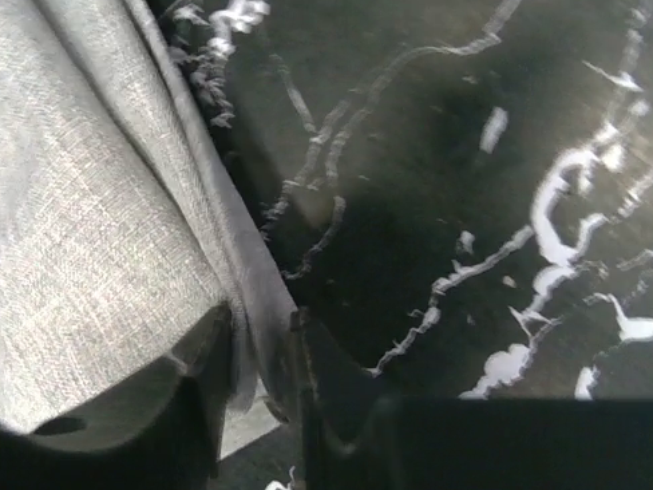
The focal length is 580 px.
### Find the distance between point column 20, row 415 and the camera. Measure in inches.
8.0 inches.

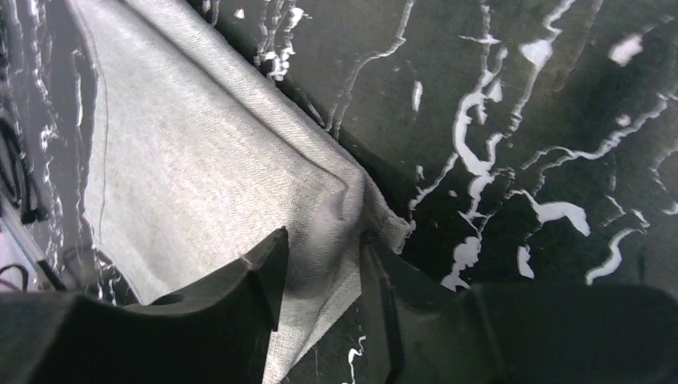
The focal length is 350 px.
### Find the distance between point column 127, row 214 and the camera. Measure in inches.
11.2 inches.

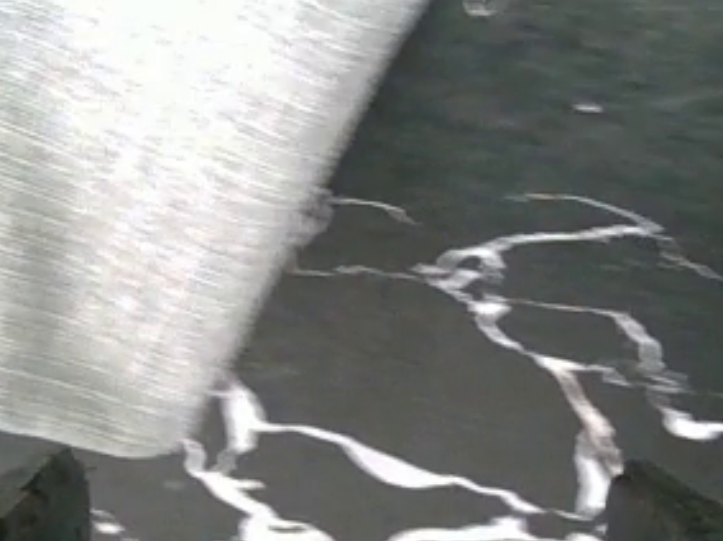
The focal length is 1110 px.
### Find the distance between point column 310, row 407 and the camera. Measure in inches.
8.5 inches.

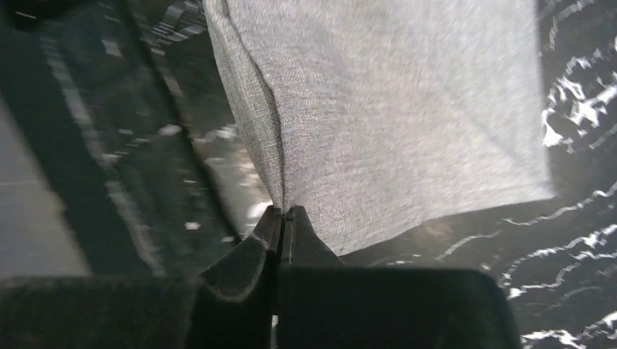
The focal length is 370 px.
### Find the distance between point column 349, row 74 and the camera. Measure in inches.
9.6 inches.

